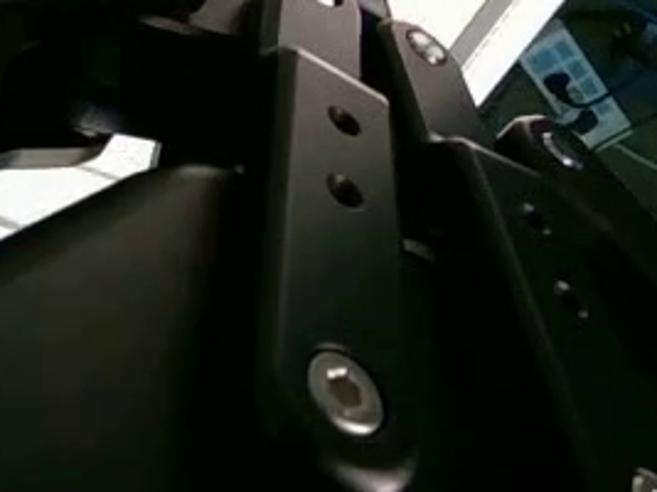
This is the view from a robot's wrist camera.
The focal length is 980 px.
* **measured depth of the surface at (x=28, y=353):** 6.9 cm
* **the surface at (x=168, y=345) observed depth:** 7.7 cm
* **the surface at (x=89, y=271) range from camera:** 7.8 cm
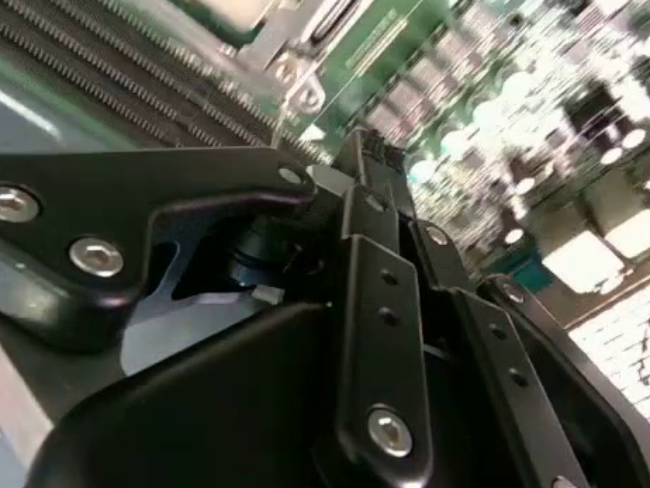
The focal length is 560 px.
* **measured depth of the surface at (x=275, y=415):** 7.1 cm
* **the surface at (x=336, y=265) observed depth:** 10.3 cm
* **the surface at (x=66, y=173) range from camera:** 8.5 cm
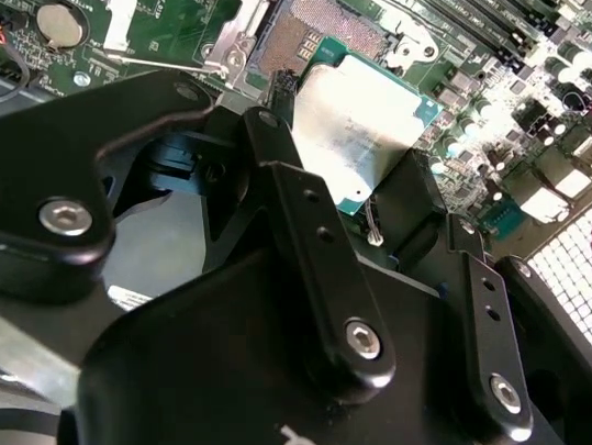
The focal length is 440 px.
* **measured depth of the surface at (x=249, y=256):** 8.3 cm
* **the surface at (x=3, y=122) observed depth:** 7.3 cm
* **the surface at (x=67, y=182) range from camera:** 6.9 cm
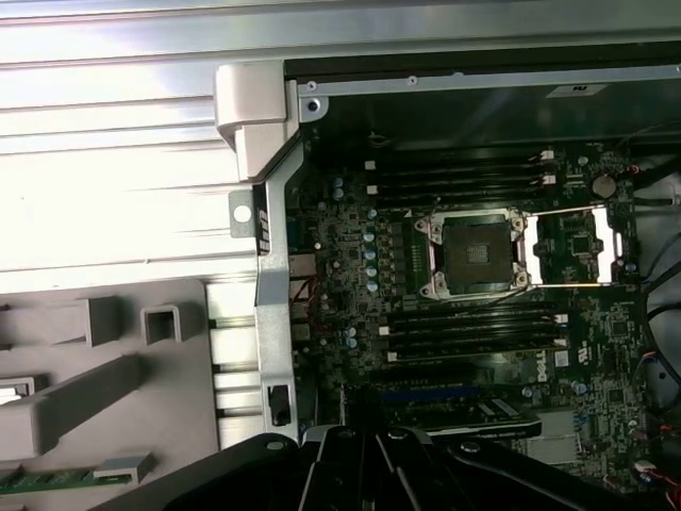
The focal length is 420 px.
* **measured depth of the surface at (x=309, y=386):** 31.2 cm
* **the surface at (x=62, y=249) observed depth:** 36.9 cm
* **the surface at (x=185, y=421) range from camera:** 36.6 cm
